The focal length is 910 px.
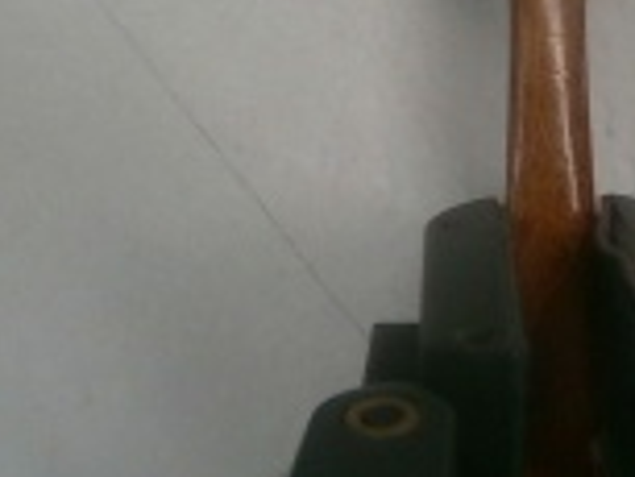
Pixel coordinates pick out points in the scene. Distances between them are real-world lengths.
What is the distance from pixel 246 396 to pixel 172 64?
50 mm

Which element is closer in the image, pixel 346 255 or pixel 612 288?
pixel 612 288

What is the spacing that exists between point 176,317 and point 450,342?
0.070 m

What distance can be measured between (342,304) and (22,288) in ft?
0.155

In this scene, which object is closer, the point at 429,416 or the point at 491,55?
the point at 429,416

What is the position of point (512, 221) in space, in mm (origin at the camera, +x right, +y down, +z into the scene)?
(21, -2, 93)

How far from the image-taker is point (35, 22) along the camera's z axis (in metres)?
0.144

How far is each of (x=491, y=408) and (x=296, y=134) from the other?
0.231 ft

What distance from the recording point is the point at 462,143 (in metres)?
0.129

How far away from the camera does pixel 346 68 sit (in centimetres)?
13.3

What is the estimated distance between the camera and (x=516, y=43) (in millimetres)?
95

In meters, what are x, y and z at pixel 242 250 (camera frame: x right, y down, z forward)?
(-0.010, 0.002, 0.134)

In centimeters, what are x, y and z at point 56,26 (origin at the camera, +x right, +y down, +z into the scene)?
(-3.8, -3.2, 14.3)

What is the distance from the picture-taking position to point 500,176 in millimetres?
127

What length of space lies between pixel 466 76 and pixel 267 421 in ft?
0.188

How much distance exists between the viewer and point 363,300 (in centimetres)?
13.0

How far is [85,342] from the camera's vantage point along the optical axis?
0.138 metres

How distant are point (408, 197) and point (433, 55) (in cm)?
2.1

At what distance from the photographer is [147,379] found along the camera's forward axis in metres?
0.136

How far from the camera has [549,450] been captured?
0.086m
